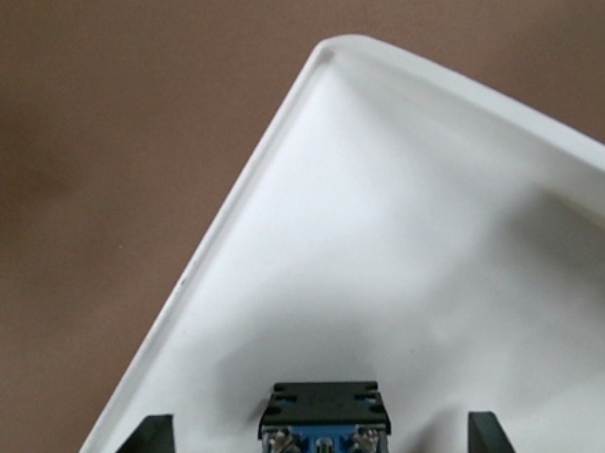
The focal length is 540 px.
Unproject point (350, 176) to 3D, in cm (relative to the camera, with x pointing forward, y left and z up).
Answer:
(15.3, -1.4, 1.4)

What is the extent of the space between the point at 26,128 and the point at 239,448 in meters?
0.293

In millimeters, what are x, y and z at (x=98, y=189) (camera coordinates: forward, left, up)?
(375, 136, 25)

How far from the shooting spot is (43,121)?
0.371 meters

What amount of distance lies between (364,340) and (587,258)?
73 mm

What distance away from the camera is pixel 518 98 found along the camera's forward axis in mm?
352

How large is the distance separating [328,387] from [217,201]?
23.1 cm

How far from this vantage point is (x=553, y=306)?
0.158 meters

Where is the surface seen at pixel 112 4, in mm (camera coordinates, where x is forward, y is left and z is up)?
(358, 122, 144)

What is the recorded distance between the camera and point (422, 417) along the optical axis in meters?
0.164

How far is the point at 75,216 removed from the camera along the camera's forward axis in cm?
37.8

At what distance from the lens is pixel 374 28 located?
1.154ft

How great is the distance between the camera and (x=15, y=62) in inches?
14.43

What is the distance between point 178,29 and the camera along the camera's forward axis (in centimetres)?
35.8

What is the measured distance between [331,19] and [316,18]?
0.39 inches

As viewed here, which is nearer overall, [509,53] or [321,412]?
[321,412]

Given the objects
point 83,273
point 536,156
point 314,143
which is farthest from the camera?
point 83,273

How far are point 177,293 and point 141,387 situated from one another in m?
0.031

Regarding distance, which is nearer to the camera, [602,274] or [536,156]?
[536,156]

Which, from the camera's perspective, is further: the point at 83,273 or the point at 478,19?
the point at 83,273

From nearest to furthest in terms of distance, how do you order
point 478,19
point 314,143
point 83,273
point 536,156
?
point 536,156 → point 314,143 → point 478,19 → point 83,273

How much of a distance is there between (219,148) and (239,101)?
34 millimetres

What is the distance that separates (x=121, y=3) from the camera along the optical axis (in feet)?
1.174
